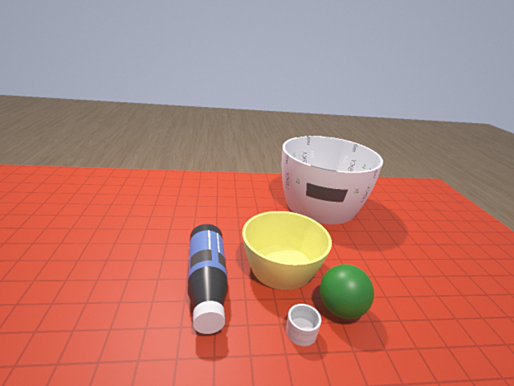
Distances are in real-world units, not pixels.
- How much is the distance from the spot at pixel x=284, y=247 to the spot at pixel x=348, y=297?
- 13.7 cm
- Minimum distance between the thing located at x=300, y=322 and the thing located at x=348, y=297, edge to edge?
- 1.5 cm
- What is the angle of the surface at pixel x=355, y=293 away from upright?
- 40°
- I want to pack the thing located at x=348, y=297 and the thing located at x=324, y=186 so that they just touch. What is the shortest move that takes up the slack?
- 13.3 cm
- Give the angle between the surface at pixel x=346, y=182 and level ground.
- 87°
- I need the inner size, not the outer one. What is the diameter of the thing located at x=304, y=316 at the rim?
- 2.9 cm
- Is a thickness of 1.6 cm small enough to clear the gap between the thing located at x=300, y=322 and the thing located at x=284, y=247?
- yes
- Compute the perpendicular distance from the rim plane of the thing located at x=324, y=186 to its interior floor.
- 9.8 cm
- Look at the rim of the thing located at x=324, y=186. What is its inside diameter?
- 15.5 cm
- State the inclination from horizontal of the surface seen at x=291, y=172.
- 85°
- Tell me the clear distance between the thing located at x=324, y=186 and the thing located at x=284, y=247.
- 6.0 cm
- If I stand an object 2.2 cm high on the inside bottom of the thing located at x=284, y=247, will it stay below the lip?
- yes
